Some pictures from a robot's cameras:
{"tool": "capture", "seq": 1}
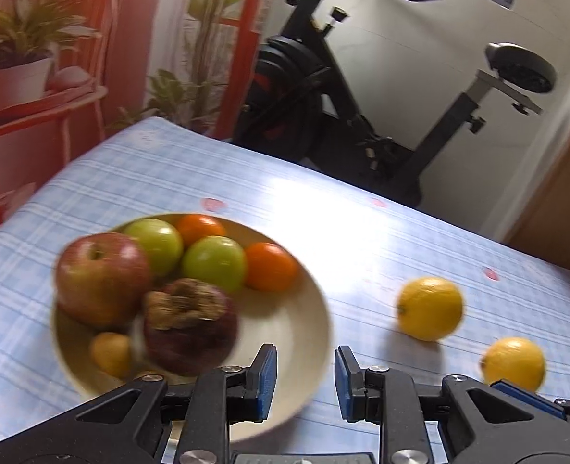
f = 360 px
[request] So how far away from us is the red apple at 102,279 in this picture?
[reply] Approximately 18.4 cm.
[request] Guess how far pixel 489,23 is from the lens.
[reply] That's 89.9 cm.
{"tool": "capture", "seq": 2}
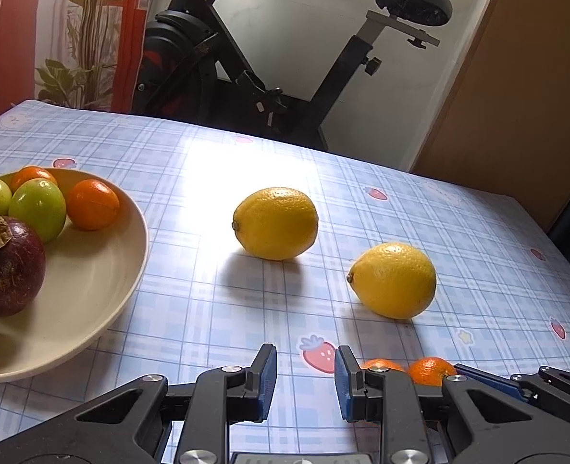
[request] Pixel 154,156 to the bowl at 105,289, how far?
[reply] 19.0 cm
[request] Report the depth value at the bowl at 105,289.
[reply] About 20.7 cm from the camera.
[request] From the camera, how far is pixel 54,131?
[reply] I'd estimate 35.8 cm.
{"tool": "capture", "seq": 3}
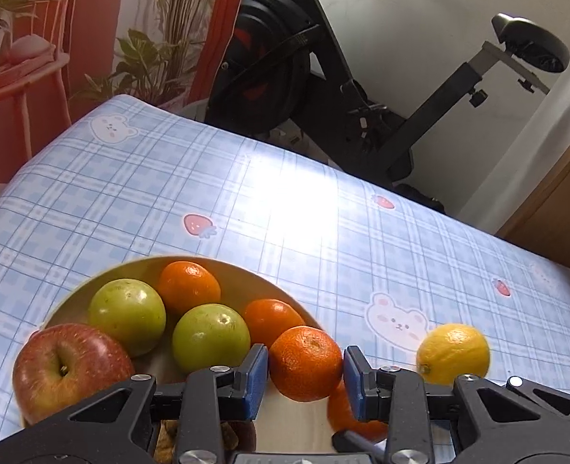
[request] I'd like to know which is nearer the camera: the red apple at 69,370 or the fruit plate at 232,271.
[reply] Pretty sure it's the red apple.
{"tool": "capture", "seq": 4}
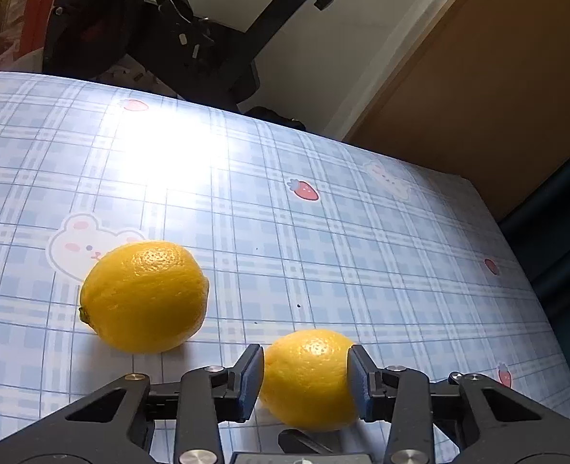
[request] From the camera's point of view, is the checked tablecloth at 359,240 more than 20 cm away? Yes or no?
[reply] yes
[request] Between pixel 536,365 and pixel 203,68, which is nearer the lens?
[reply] Pixel 536,365 is closer to the camera.
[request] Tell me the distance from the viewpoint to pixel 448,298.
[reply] It's roughly 31.6 cm from the lens.
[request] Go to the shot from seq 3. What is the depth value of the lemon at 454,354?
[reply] Roughly 21.8 cm from the viewpoint.
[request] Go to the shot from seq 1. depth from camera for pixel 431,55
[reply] Estimated at 106.1 cm.
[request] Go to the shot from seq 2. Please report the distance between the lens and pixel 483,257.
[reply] Maybe 36.9 cm.
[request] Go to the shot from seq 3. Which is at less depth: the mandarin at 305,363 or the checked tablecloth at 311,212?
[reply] Should be the mandarin.
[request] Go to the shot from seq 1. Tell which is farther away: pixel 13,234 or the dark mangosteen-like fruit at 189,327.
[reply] Pixel 13,234 is farther.
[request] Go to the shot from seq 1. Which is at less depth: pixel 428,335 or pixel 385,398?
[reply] Pixel 385,398 is in front.
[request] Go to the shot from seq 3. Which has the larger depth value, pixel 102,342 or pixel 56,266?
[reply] That would be pixel 56,266.
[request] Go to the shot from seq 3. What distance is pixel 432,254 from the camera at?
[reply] 36.7 cm.
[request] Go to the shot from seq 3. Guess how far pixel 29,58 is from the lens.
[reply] Depth: 46.2 cm.
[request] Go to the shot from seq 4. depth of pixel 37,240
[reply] It's roughly 18.1 cm from the lens.
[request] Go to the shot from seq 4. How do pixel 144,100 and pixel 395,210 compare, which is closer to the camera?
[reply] Looks like pixel 144,100.
